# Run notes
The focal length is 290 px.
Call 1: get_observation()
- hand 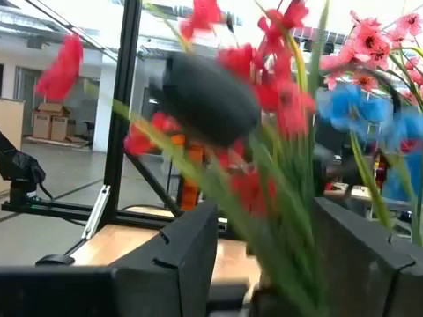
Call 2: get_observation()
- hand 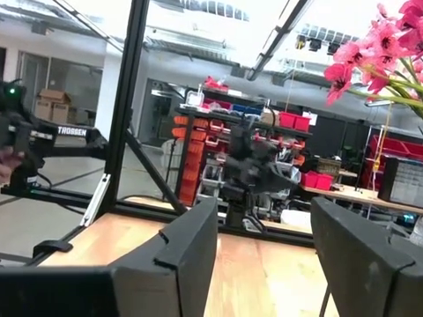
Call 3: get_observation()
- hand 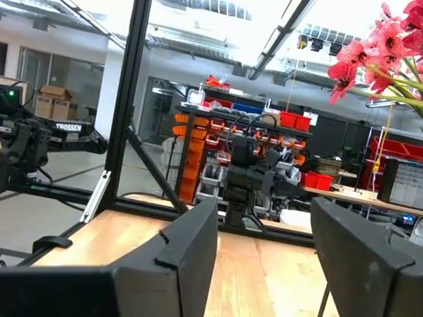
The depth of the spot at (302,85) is 491.4 centimeters.
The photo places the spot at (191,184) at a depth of 257.9 centimeters.
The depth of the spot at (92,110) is 538.1 centimeters.
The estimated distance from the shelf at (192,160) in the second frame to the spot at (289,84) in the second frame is 308.0 centimeters.
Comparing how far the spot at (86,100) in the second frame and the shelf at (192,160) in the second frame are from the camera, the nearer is the shelf at (192,160) in the second frame.
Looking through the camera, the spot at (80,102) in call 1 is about 545.1 centimeters away.
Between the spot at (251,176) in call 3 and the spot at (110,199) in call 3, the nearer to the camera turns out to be the spot at (251,176) in call 3.
